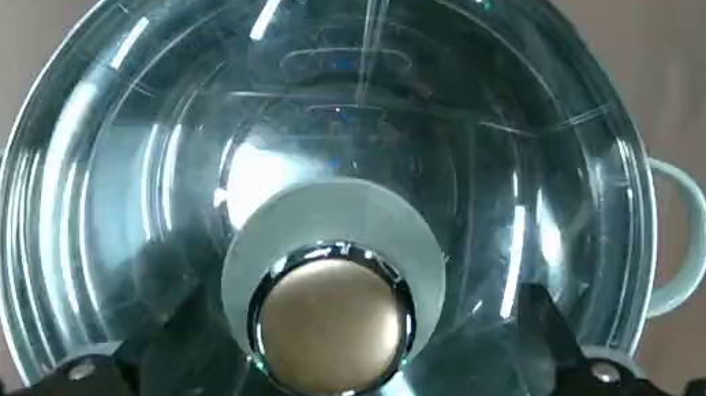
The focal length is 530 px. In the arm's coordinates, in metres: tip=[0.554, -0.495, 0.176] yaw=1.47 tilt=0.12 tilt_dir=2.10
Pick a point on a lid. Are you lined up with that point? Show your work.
Lid: at (313, 109)
Where the gripper would land: (364, 292)
Gap right in the picture ~ -0.019 m
Gap up in the picture ~ 0.052 m
Picture right, in the arm's axes = (cos(yaw), sin(yaw)) = (cos(1.47), sin(1.47)) = (0.101, 0.995)
Picture up, in the arm's axes = (-sin(yaw), cos(yaw)) = (-0.995, 0.101)
Move = gap right * picture right + gap up * picture up = -0.019 * (0.101, 0.995) + 0.052 * (-0.995, 0.101) = (-0.054, -0.014) m
Target = tip + move = (0.554, -0.495) + (-0.054, -0.014) = (0.500, -0.509) m
Length of the move = sqrt((-0.054)**2 + (-0.014)**2) = 0.056 m
Lined up (within 0.02 m)? 0.056 >= 0.02, so no
